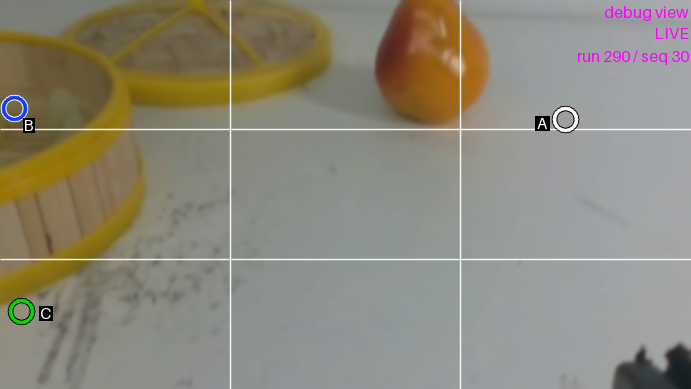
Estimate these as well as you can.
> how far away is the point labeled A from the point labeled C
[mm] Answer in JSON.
{"result_mm": 377}
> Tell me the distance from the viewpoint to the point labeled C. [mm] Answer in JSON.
{"result_mm": 362}
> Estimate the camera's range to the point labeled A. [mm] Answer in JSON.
{"result_mm": 548}
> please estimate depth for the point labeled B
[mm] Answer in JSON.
{"result_mm": 497}
